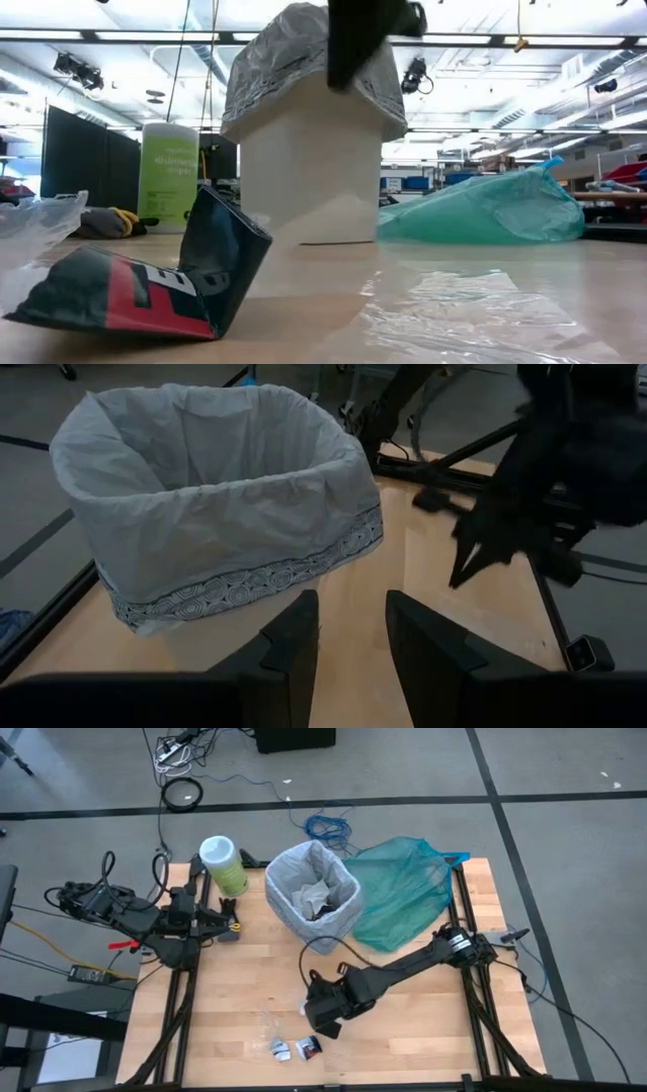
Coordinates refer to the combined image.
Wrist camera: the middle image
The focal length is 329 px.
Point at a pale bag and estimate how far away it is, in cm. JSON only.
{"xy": [203, 516], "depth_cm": 22.3}
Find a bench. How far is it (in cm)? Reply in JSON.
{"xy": [443, 596], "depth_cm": 55.2}
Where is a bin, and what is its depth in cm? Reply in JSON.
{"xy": [225, 536], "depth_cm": 24.1}
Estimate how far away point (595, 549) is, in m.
1.98
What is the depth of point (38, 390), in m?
2.46
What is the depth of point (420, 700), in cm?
8.0
